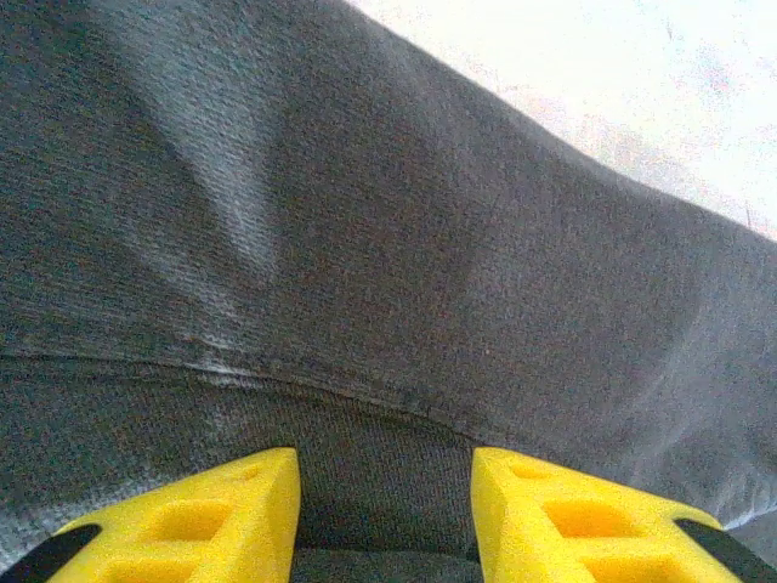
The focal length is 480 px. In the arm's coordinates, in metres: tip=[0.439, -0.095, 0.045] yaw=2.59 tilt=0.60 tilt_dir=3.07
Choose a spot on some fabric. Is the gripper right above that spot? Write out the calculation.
Fabric: pixel (282, 233)
Going straight down, the gripper lands at: (366, 456)
Offset right in the picture ~ -0.014 m
Offset up in the picture ~ 0.046 m
Picture right, in the arm's axes = (cos(yaw), sin(yaw)) = (cos(2.59), sin(2.59)) = (-0.852, 0.524)
Picture up, in the arm's axes = (-sin(yaw), cos(yaw)) = (-0.524, -0.852)
Move = offset right * picture right + offset up * picture up = -0.014 * (-0.852, 0.524) + 0.046 * (-0.524, -0.852) = (-0.012, -0.047) m
Goal = tip + move = (0.439, -0.095) + (-0.012, -0.047) = (0.427, -0.142) m
Length of the move = sqrt((-0.012)**2 + (-0.047)**2) = 0.049 m
Lined up (within 0.02 m)? 0.049 >= 0.02, so no
